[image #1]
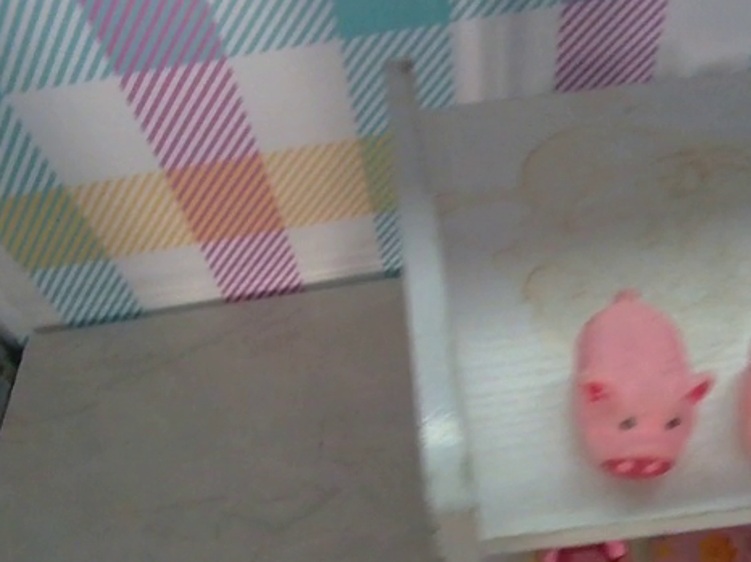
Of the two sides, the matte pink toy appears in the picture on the right.
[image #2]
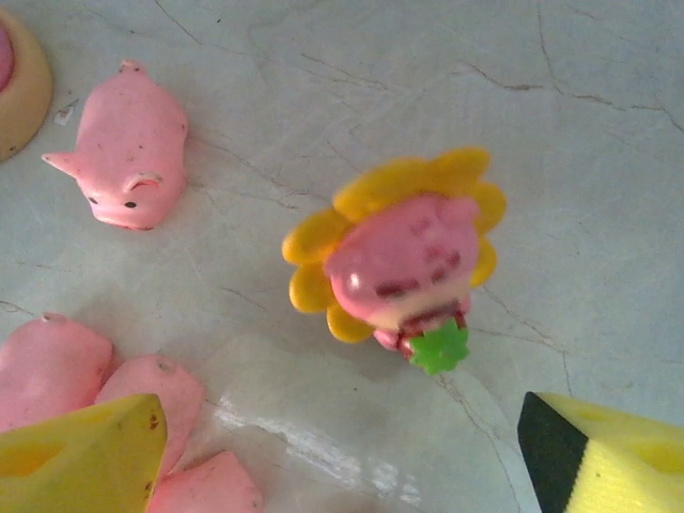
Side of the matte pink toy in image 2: left.
